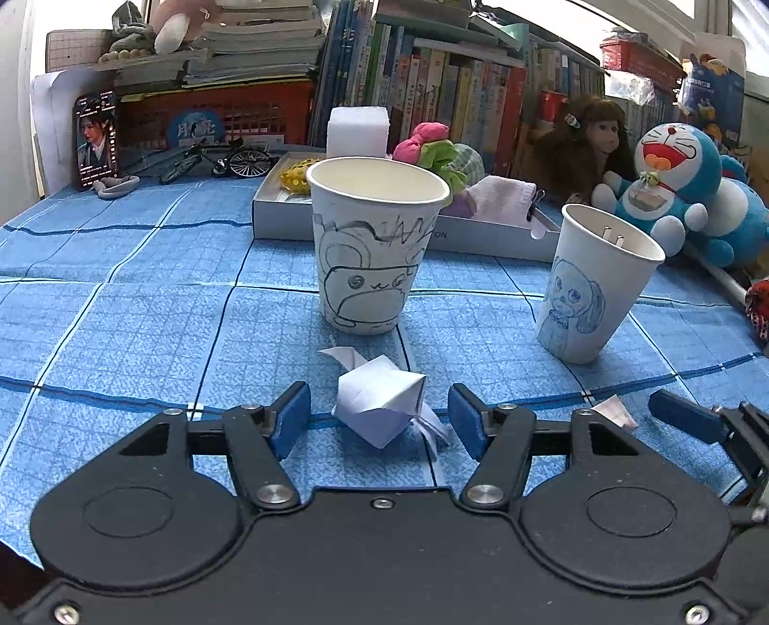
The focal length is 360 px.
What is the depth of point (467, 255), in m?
0.32
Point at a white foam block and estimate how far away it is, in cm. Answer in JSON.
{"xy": [359, 131], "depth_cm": 32.2}
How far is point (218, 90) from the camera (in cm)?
43.7
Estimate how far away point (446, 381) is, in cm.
19.0
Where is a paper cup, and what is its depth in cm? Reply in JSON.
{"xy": [375, 209], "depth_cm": 15.9}
